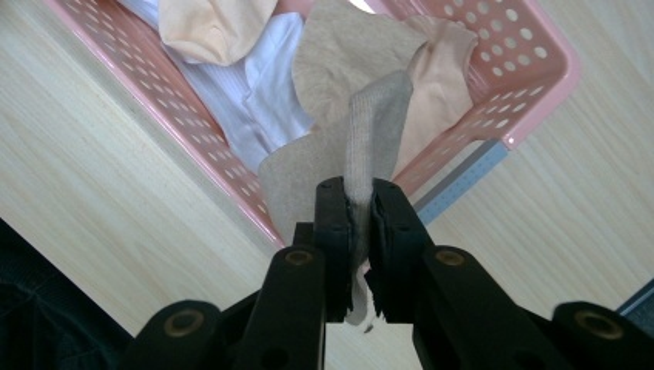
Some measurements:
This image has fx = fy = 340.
1. Please estimate how far the tan sock at [367, 130] lies from point [337, 250]. Use mm.
40
2. distance from point [99, 321] to point [526, 48], in mm?
413
3. If I'm looking through this camera, how far away is the tan sock at [367, 130], in mm?
101
4. Under 500 millimeters from the camera, point [526, 48]? Yes or no?
Yes.
5. Estimate, in the real 3D scene, the distance from point [269, 236] to point [515, 264]. Use mm.
230
